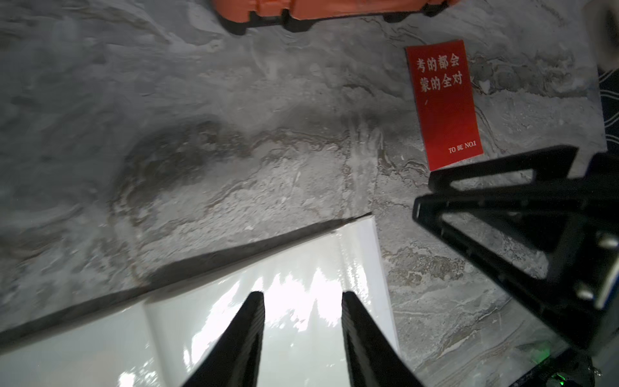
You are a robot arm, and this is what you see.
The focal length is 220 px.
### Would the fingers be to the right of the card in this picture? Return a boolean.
false

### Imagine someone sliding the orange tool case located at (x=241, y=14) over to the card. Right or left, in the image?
right

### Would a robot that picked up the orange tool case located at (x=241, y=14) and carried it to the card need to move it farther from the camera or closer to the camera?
farther

